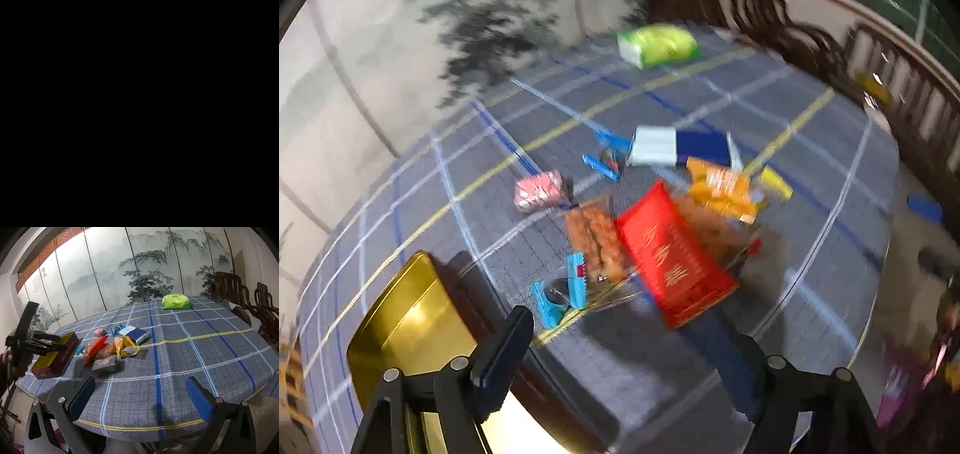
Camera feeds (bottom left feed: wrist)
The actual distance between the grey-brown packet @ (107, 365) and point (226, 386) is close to 26.0 centimeters.
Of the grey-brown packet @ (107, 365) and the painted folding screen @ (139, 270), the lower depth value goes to the grey-brown packet.
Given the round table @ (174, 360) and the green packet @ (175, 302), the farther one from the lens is the green packet.
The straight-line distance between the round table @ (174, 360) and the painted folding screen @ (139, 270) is 111.7 centimeters.
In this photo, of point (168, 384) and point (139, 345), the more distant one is point (139, 345).
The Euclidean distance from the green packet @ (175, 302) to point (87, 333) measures 45.7 centimeters.
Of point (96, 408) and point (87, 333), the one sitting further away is point (87, 333).
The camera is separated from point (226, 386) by 14.5 centimeters.
